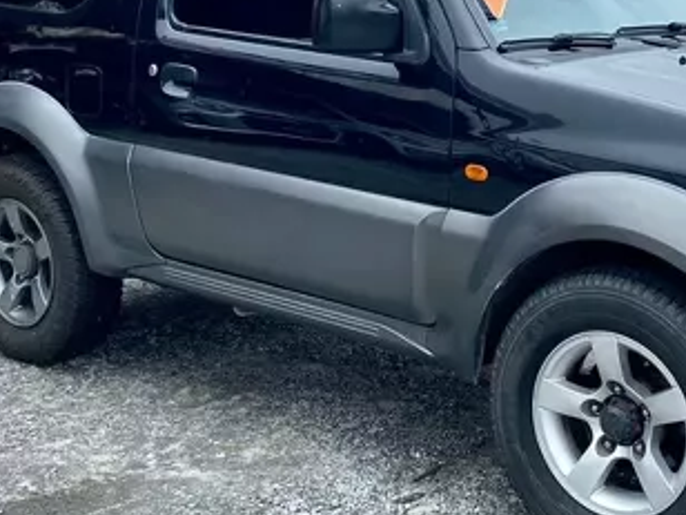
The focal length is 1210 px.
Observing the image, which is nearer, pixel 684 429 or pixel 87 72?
pixel 684 429

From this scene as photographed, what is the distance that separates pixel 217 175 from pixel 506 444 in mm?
1116

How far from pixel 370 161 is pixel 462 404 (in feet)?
3.00

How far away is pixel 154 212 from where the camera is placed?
3572 mm

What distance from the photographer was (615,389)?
8.74 feet

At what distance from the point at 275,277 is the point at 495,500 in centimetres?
84

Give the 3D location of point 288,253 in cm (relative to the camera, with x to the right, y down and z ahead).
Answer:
(-14, -1, 326)

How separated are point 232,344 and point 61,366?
0.55m

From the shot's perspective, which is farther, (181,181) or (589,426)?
(181,181)

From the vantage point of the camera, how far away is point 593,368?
271cm

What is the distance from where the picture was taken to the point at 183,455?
3335 millimetres

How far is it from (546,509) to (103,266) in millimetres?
1657

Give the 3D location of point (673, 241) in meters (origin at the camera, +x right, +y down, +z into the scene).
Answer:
(0.69, -0.03, 2.49)

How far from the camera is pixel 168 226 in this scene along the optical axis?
3547mm

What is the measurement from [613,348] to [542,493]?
389 millimetres

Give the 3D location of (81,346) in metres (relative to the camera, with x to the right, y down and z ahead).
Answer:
(-0.83, 0.28, 4.05)

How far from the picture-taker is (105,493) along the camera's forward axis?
314 cm

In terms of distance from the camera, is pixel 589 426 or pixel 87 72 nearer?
pixel 589 426

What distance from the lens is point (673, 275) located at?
257 cm

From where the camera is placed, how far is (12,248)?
4116 millimetres

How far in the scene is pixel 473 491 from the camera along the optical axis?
3086mm
